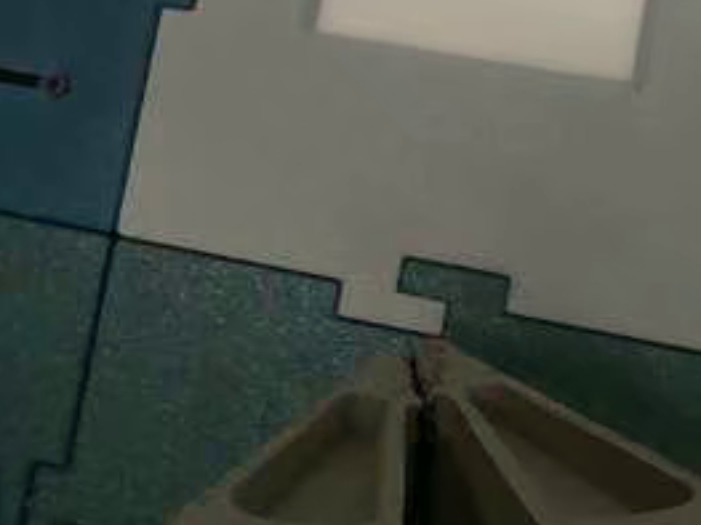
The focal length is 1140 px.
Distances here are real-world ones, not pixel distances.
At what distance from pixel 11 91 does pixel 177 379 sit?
0.177ft

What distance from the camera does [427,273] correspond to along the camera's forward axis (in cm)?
17.1

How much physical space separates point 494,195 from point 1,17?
8.5 cm

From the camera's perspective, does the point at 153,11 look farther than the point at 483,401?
Yes

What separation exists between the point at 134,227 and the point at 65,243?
0.038 ft

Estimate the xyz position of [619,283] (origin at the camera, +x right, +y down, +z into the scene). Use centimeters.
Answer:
(3.9, 0.3, 16.7)

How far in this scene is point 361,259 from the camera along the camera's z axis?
0.17 metres

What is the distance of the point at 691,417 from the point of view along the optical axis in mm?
165

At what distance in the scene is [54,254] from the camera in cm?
18.1

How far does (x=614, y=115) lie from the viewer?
16.8 centimetres

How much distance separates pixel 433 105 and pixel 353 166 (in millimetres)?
15

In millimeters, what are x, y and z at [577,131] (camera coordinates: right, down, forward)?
(34, -20, 169)

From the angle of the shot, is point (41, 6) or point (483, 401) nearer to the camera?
point (483, 401)

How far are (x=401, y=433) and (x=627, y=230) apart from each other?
0.07m

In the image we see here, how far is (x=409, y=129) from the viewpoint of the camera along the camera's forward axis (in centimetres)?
17.3

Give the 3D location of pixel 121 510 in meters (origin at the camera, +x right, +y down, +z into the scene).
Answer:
(-0.035, 0.038, 0.178)

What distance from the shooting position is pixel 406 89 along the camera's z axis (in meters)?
0.17

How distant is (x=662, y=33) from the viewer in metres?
0.17

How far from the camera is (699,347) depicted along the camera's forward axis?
0.542 ft

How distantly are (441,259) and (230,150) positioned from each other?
0.04 m
